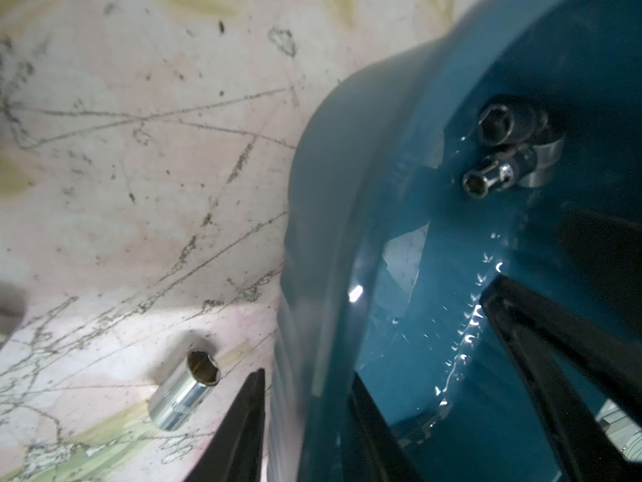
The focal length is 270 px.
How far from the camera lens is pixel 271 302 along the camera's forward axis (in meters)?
0.124

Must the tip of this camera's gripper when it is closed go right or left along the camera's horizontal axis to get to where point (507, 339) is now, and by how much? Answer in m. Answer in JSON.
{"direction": "right", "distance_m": 0.074}

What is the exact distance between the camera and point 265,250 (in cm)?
11.2

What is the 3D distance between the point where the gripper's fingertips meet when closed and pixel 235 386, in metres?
0.057

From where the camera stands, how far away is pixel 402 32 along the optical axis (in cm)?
10.1

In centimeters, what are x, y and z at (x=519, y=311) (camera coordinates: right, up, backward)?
(6.8, -2.3, -9.9)

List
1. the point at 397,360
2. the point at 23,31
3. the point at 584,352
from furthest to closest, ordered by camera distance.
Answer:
the point at 397,360
the point at 584,352
the point at 23,31

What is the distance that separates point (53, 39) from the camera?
6.5 centimetres

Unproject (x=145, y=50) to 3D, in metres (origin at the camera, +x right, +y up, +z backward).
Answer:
(-0.051, 0.051, -0.073)

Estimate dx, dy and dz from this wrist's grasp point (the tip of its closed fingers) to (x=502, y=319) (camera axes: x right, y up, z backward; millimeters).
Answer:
(72, 21, -8)

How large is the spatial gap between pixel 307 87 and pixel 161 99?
48mm

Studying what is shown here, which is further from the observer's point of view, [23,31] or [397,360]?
[397,360]

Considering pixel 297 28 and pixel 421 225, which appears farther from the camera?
pixel 421 225

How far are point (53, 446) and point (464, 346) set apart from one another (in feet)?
0.712

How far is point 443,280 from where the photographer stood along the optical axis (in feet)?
0.510

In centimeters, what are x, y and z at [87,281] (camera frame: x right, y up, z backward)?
(-8.2, -1.3, -9.0)

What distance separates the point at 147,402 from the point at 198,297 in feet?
0.180

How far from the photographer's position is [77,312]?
0.301ft

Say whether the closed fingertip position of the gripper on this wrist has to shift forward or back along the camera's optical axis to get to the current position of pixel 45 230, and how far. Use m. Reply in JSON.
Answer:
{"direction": "back", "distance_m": 0.017}

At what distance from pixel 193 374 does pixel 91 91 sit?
0.096 meters

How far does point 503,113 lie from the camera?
11.5cm

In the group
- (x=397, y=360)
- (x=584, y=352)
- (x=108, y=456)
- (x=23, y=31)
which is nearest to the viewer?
(x=23, y=31)

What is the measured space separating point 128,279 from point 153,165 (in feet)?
0.134

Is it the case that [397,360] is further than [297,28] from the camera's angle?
Yes

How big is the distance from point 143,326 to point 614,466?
0.549ft

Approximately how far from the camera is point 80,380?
0.102 m

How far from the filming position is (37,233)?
0.258 ft
